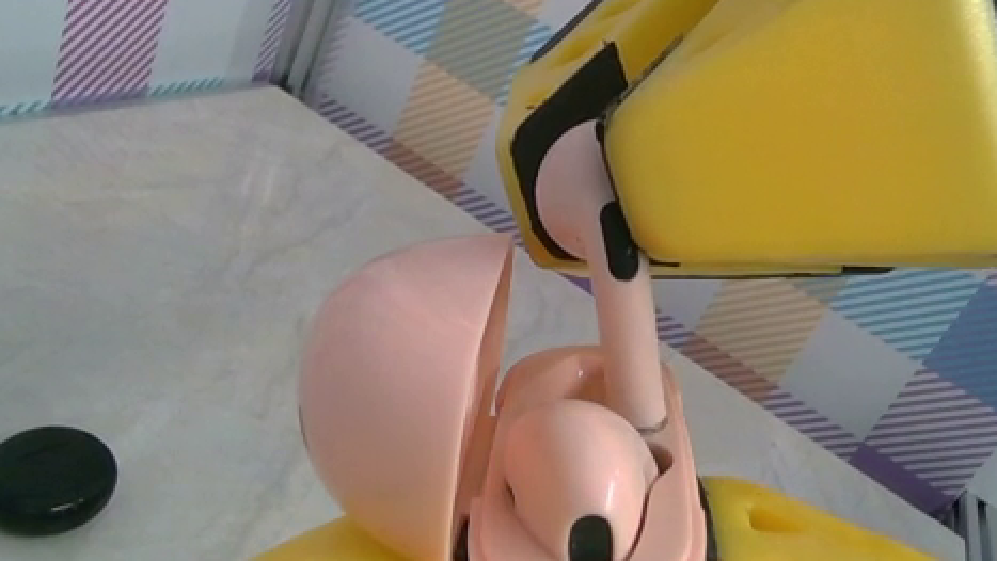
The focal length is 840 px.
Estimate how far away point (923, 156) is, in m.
0.074
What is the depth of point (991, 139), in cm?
7.3
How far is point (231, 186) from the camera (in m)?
0.607
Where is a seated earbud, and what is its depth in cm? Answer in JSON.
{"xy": [581, 472], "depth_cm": 6.4}
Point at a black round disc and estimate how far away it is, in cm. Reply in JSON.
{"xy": [45, 483], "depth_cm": 33.3}
